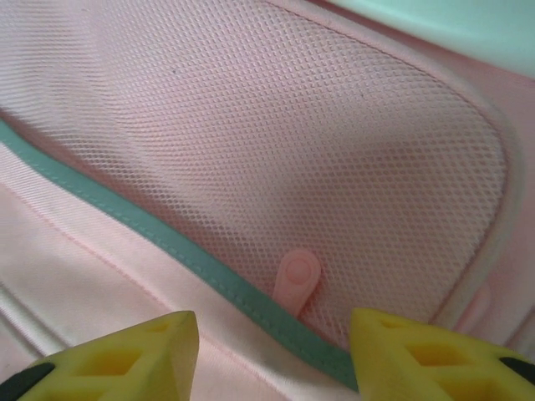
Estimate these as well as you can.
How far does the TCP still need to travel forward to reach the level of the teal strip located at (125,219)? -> 40 mm
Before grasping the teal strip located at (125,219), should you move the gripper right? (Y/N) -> N
